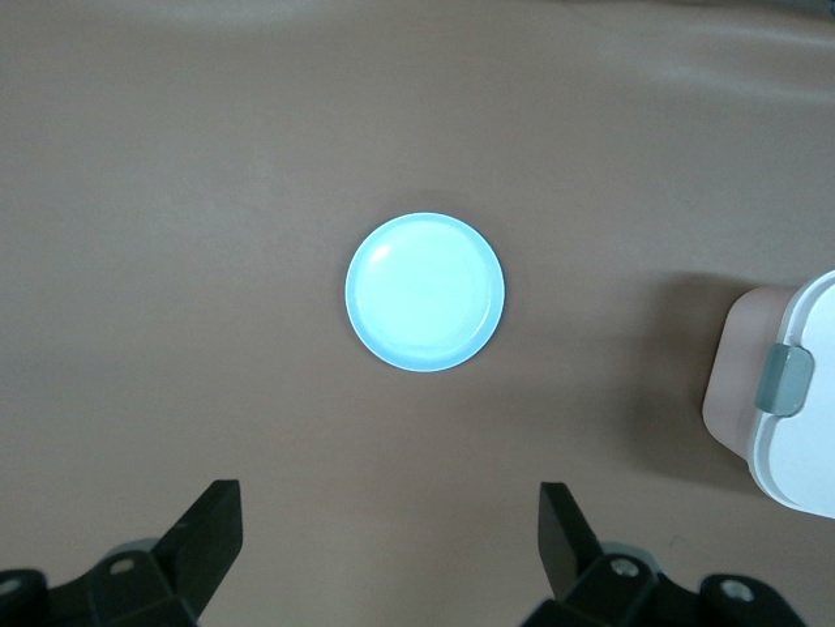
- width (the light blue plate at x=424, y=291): 18.7 centimeters
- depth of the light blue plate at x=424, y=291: 60.5 centimeters
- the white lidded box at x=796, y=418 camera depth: 46.7 centimeters
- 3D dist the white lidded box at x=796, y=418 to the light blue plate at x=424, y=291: 39.3 centimeters
